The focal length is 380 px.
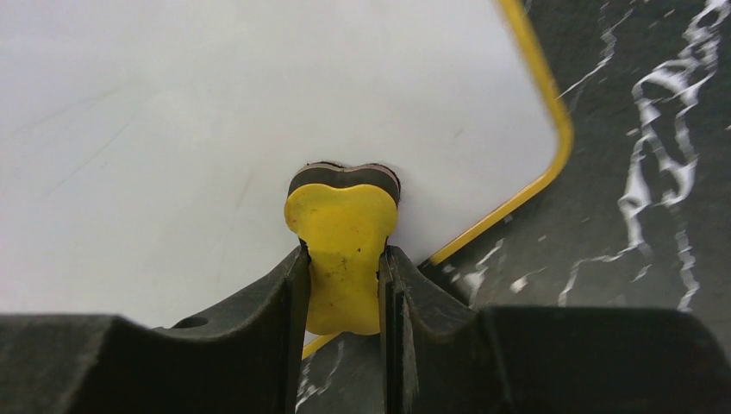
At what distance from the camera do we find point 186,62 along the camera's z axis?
0.10m

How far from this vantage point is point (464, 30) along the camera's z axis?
115 mm

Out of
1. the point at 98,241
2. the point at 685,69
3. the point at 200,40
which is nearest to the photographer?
the point at 200,40

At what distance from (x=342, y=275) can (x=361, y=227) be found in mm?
22

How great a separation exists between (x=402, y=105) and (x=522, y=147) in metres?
0.05

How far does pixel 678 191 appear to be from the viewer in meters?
0.17

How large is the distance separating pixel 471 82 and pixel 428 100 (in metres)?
0.02

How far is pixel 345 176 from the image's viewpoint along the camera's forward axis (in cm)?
12.4

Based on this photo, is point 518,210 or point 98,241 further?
point 518,210

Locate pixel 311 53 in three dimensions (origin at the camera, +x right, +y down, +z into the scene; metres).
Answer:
(-0.016, -0.046, 0.110)

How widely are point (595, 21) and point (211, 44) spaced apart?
0.693 ft

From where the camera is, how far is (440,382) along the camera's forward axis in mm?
53

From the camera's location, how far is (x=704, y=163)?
0.559 feet

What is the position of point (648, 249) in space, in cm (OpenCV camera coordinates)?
(12.8, 1.8, 16.8)

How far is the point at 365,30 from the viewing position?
0.11 m

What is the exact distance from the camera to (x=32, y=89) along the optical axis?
0.328 ft

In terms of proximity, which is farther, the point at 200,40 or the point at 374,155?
the point at 374,155
